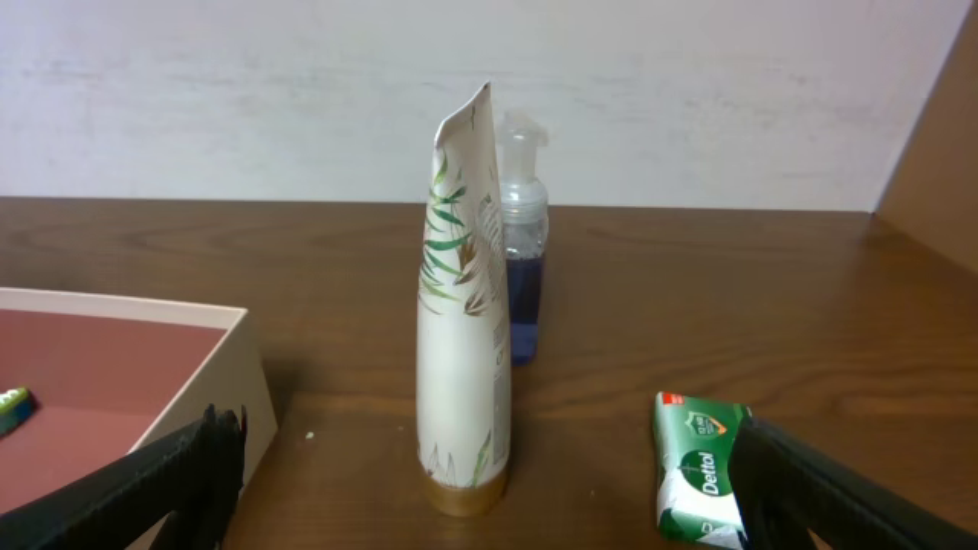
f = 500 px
The camera sees the green soap pack at a depth of 288 mm.
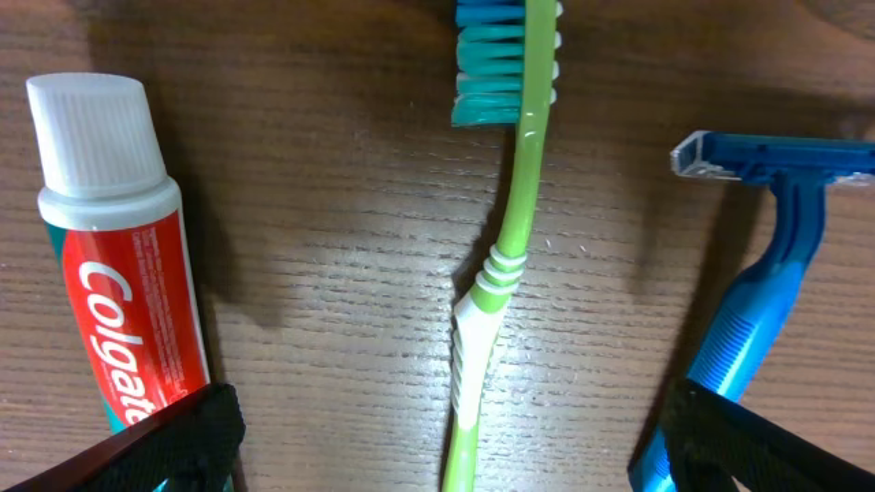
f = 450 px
The camera sees the blue razor at a depth of 84 mm.
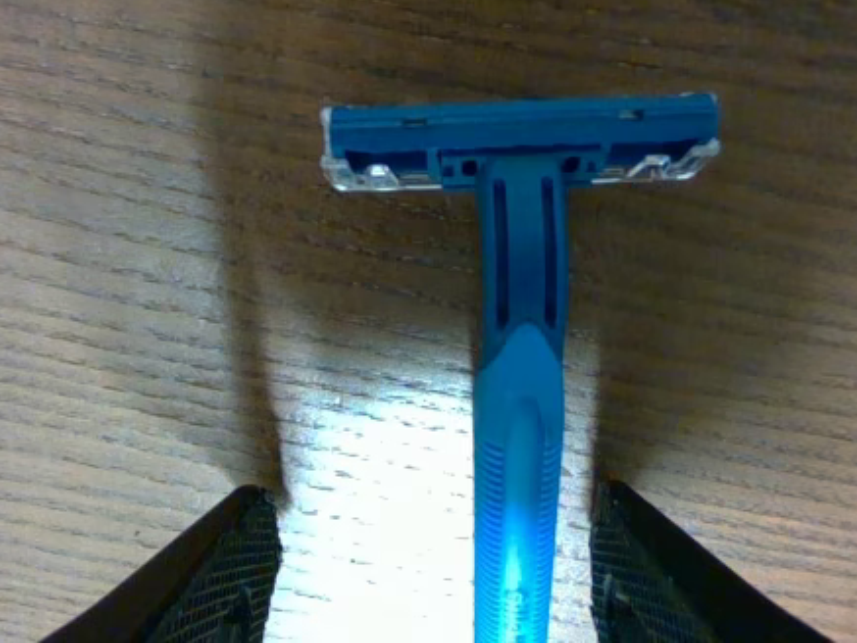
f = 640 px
The camera sees the blue razor at a depth of 67 mm.
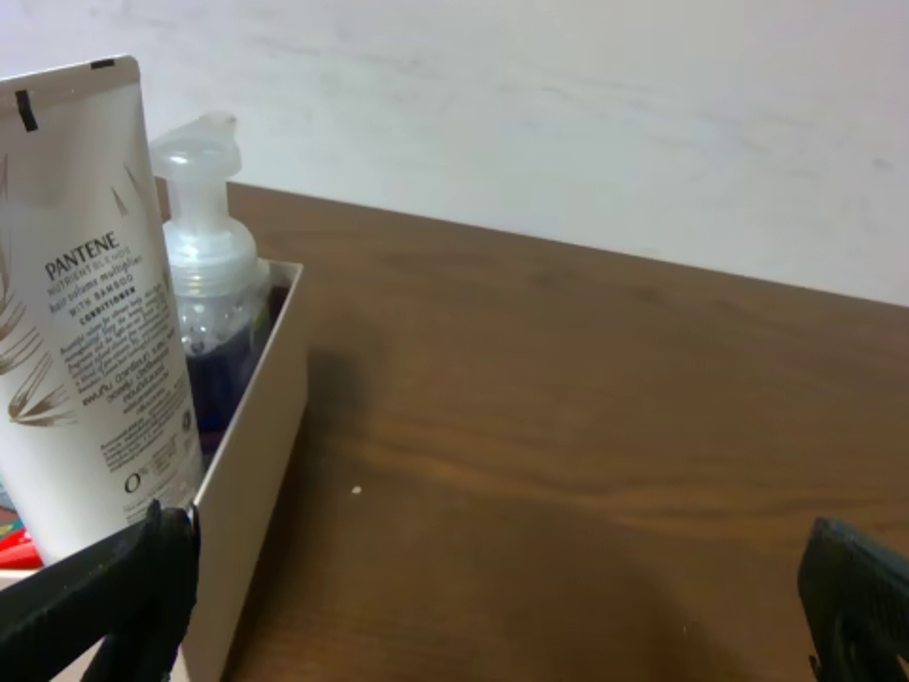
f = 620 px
The camera sees the Pantene tube at a depth of 138 mm.
